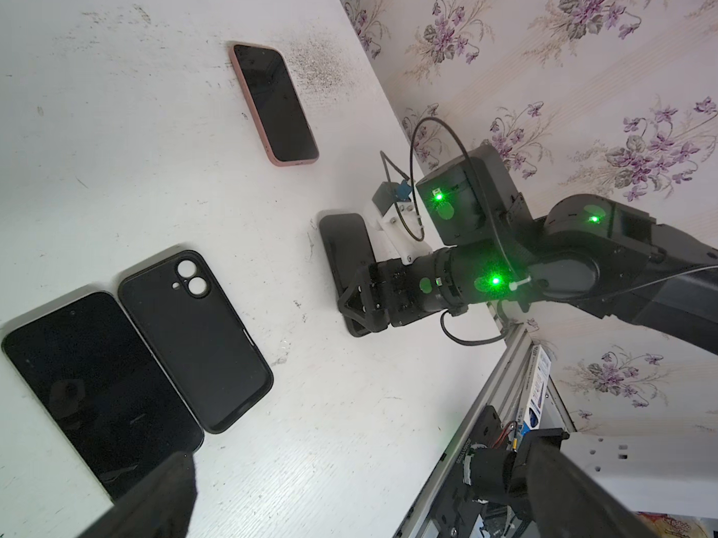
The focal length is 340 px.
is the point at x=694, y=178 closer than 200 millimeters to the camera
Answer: No
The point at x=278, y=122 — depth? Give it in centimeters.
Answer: 43.8 centimeters
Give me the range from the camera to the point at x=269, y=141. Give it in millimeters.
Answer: 422 millimeters
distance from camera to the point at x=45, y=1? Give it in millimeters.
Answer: 322 millimeters
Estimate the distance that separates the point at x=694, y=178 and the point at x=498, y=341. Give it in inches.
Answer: 14.3 inches
